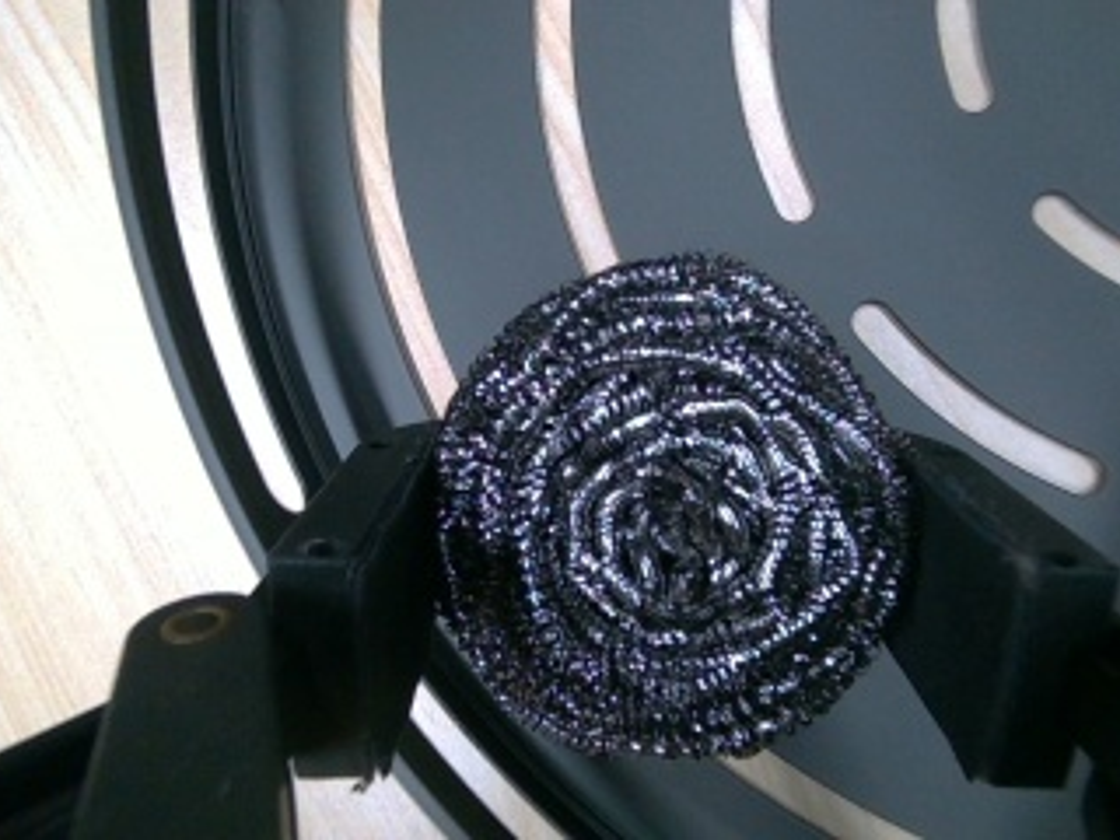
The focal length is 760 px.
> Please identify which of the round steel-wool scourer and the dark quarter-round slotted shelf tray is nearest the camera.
round steel-wool scourer
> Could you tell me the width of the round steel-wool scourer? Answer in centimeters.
4.7
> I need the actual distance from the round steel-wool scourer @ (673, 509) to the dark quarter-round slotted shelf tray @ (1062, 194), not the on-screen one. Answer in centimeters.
12.6
